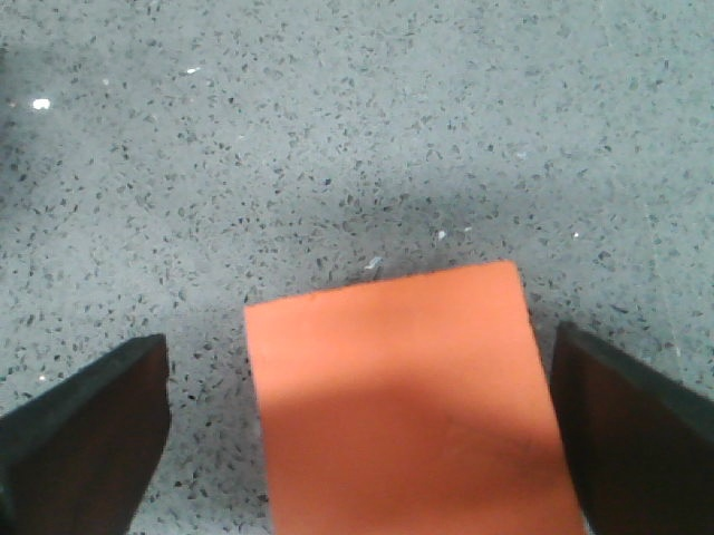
What's the depth to pixel (x=617, y=86)? -> That's 20.3 cm.
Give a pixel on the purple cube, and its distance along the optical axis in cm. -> This image doesn't seem to have a purple cube in it.
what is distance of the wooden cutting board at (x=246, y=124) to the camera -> I don't see any wooden cutting board in this image.
I need to know which is nearer the camera, the orange cube at (x=407, y=402) or pixel (x=645, y=101). -> Should be the orange cube at (x=407, y=402).
